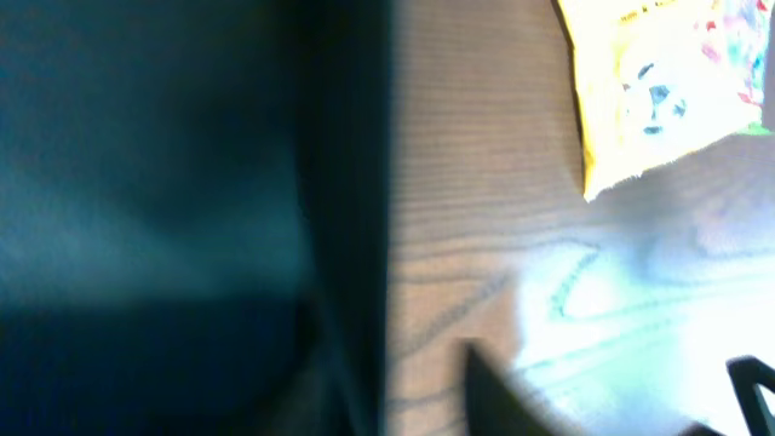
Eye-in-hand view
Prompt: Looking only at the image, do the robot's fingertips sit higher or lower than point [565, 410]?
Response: higher

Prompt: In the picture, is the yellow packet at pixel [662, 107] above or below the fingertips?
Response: above

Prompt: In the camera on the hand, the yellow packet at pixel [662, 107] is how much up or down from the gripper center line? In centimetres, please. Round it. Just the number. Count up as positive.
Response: +3

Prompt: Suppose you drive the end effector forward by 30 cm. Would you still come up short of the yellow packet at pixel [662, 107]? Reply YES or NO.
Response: NO

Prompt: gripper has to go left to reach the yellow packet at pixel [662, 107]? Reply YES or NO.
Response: NO

